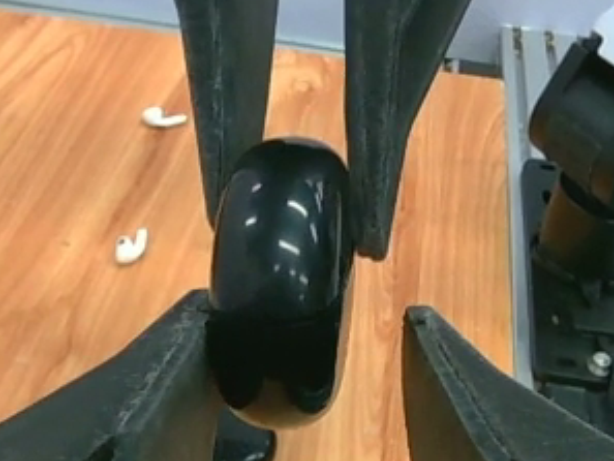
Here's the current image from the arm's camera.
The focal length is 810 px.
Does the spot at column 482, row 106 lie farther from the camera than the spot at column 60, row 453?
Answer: Yes.
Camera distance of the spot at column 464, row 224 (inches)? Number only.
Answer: 21.6
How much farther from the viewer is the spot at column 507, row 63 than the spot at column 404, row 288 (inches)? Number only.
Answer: 8.4
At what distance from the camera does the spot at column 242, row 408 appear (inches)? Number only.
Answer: 4.9
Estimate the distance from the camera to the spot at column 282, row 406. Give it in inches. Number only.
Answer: 4.9
